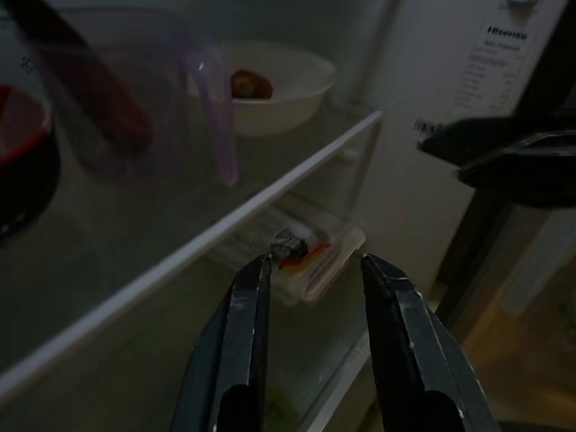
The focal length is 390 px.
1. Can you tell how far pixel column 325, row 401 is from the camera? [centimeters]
About 39.7 cm.
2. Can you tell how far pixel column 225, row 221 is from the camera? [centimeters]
About 21.0 cm.
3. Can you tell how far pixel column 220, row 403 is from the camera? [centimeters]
About 6.5 cm.
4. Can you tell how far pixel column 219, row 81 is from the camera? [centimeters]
About 21.3 cm.
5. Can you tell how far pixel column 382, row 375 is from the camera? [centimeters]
About 8.2 cm.
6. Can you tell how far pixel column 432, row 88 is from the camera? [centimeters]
About 34.9 cm.
